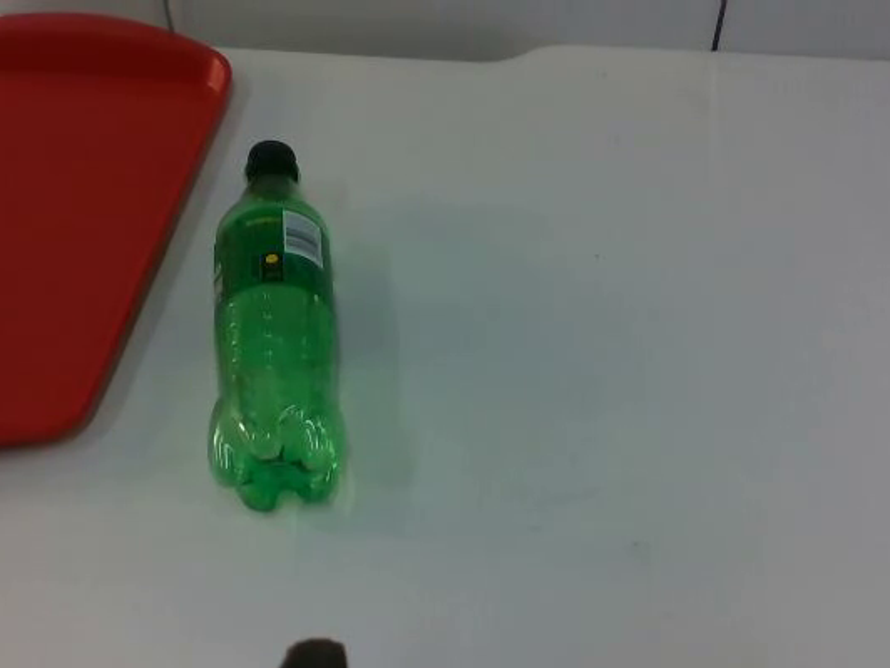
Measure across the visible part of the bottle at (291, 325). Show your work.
Physical size: about 5.8 cm
Edge pixels: (214, 325), (335, 325)
Apparent size = 335 - 214 = 121 px
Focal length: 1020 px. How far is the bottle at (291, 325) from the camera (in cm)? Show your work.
Depth = focal length * physical size / apparent size = 1020 * 5.8 / 121 = 48.9 cm
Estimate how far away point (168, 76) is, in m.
0.707
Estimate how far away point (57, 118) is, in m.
0.691
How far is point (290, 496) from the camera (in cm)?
48.1
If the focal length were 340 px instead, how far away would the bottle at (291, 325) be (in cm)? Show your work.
Depth = focal length * physical size / apparent size = 340 * 5.8 / 121 = 16.3 cm
